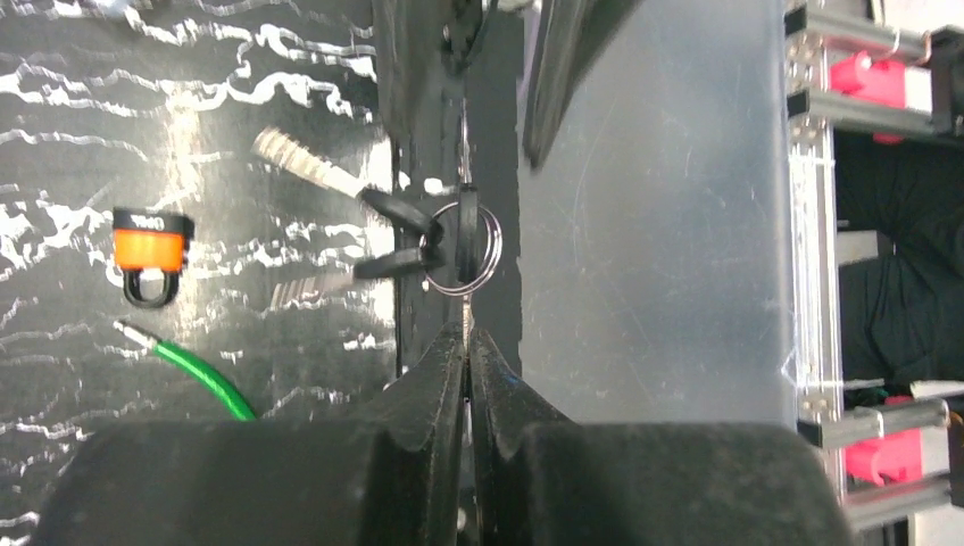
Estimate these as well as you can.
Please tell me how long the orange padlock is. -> The longest measurement of the orange padlock is around 71 mm.
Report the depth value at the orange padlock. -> Relative to the camera, the orange padlock sits at a depth of 349 mm.
